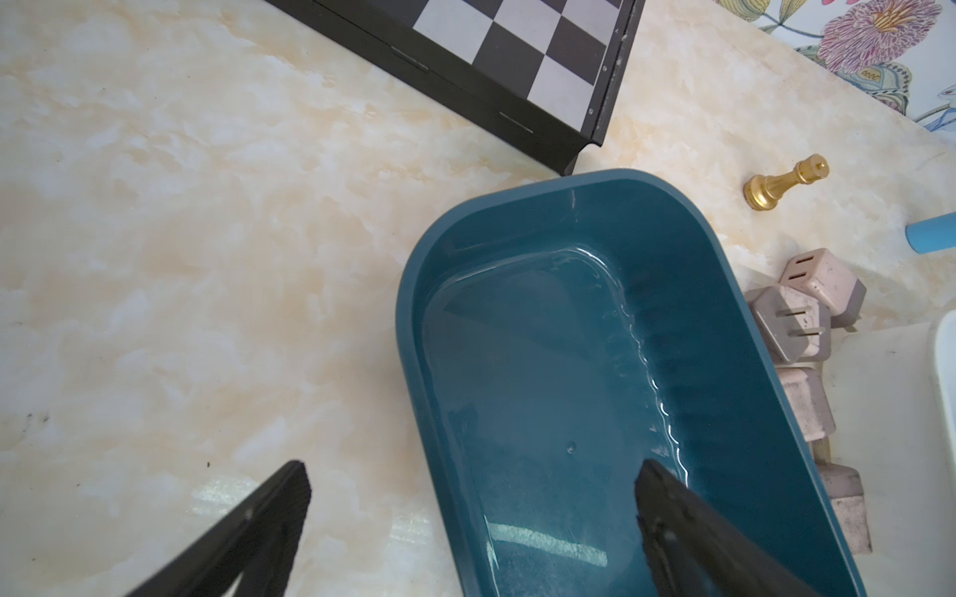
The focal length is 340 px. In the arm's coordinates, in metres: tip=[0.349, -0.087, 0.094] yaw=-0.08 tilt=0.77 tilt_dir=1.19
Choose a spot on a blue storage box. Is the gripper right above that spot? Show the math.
Blue storage box: at (585, 357)
Spot straight below the gripper: (429, 438)
Gap right in the image ≈ 0.091 m
Gap up in the image ≈ 0.039 m
Image right, in the arm's axes = (cos(yaw), sin(yaw)) = (cos(-0.08), sin(-0.08)) = (0.997, -0.080)
Image up, in the arm's axes = (-sin(yaw), cos(yaw)) = (0.080, 0.997)
Move = gap right · image right + gap up · image up = 0.091 · (0.997, -0.080) + 0.039 · (0.080, 0.997) = (0.094, 0.032) m
New position = tip + move = (0.349, -0.087) + (0.094, 0.032) = (0.443, -0.055) m
Distance to move = √(0.094² + 0.032²) = 0.099 m
Lined up (within 0.02 m)? 0.099 ≥ 0.02, so no
